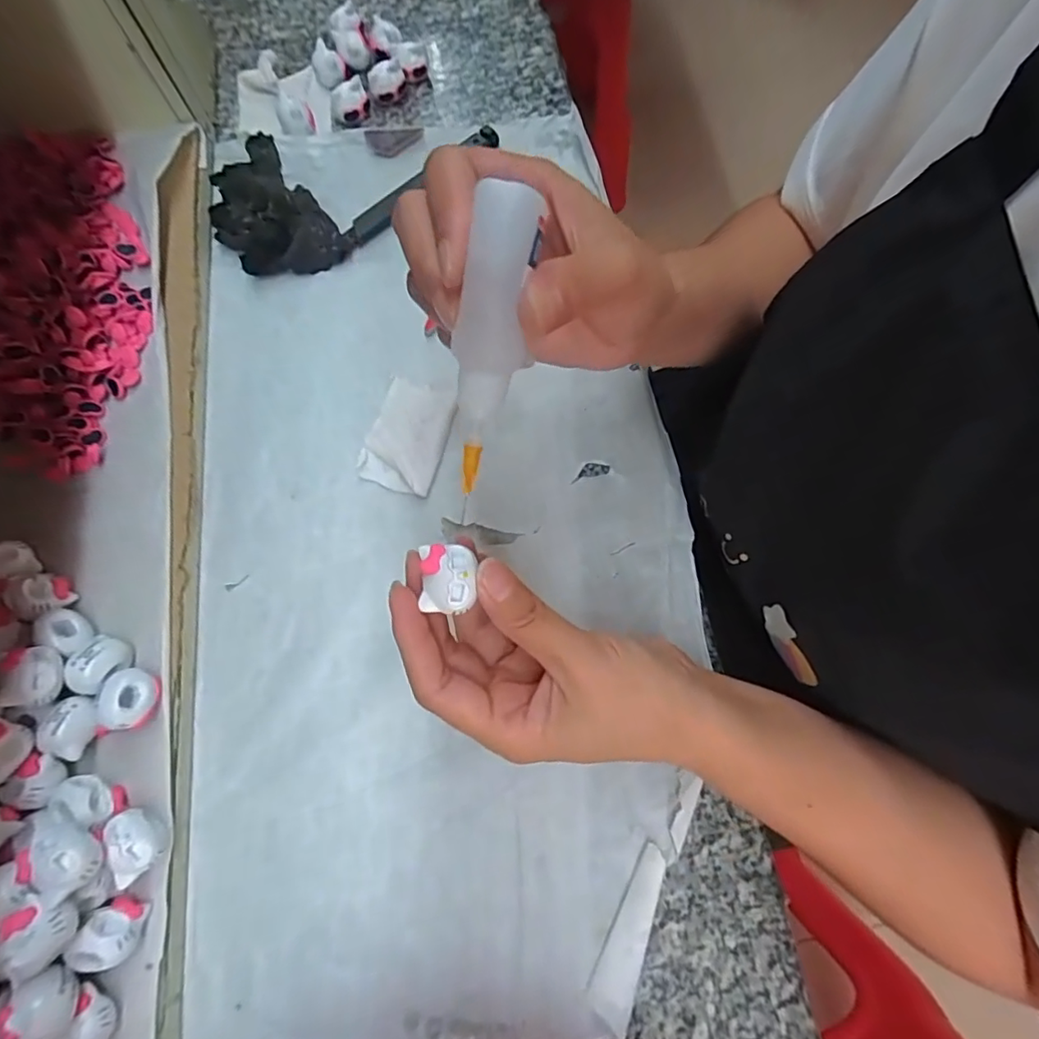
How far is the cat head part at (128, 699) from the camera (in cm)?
24.7
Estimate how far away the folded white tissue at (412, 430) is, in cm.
30.7
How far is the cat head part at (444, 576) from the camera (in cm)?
19.9
